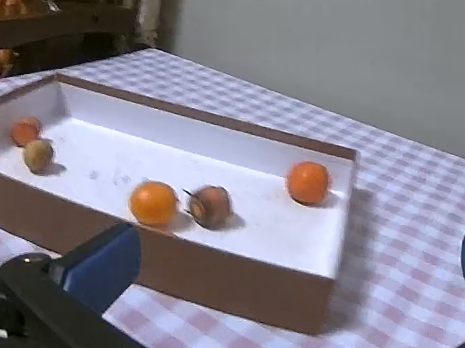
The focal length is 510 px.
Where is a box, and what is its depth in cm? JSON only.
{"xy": [271, 265], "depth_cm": 27.6}
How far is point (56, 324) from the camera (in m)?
0.065
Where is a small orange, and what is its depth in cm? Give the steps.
Pixel: (309, 180)
Opposite edges: (308, 161), (308, 204)
Span in the image = 204 - 161 = 43 px
True span ~ 3.7 cm
Depth = focal length * true span / span in the image = 510 * 3.7 / 43 = 43.9 cm
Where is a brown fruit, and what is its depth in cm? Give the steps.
Pixel: (211, 204)
Opposite edges: (187, 207), (231, 207)
Span in the image = 231 - 187 = 44 px
True span ~ 3.3 cm
Depth = focal length * true span / span in the image = 510 * 3.3 / 44 = 38.2 cm
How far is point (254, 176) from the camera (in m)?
0.476
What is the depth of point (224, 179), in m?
0.457
